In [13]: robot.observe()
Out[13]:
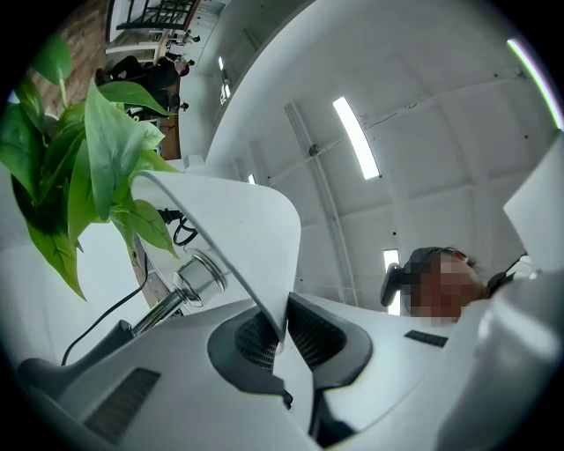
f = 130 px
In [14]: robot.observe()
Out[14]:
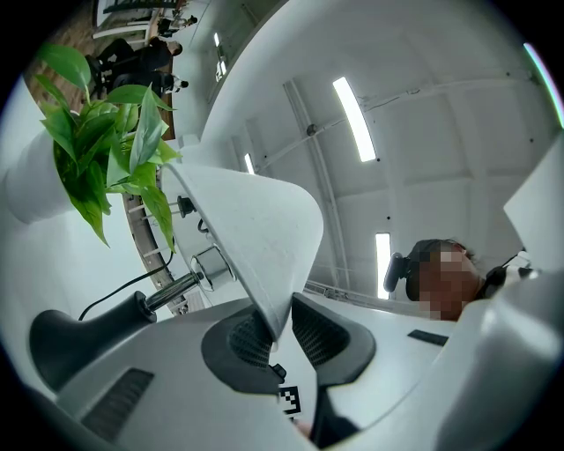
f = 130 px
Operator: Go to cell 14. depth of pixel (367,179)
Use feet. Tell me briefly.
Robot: Approximately 7.1 feet.
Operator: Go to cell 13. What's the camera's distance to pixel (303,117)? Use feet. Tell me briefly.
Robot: It's 8.5 feet away.
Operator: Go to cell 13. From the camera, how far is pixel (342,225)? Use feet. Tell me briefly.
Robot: It's 9.0 feet away.
